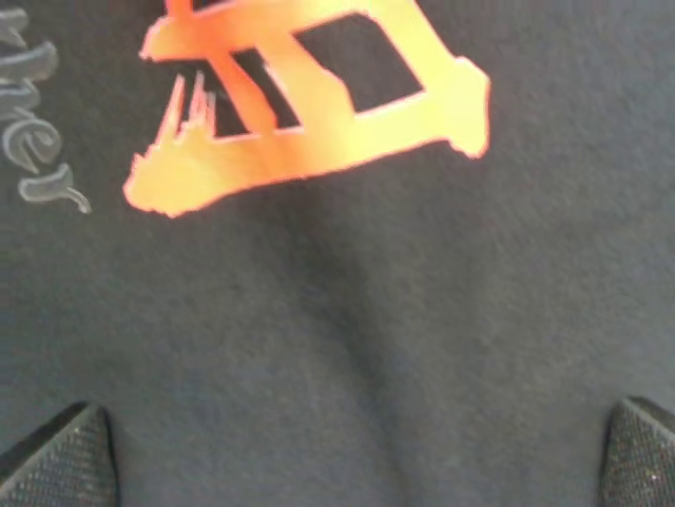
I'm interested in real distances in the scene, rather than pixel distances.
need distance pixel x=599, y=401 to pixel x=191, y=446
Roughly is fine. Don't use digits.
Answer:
Seventy-nine millimetres.
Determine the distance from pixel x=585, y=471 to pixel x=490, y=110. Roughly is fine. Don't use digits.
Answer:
Seventy-three millimetres.
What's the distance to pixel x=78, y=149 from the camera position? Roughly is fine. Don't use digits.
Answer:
One hundred five millimetres.
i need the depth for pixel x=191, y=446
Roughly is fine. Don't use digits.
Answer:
One hundred twenty-three millimetres.
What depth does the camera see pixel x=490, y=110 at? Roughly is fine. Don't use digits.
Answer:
One hundred five millimetres.
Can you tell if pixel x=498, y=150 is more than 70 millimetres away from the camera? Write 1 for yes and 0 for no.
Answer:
1
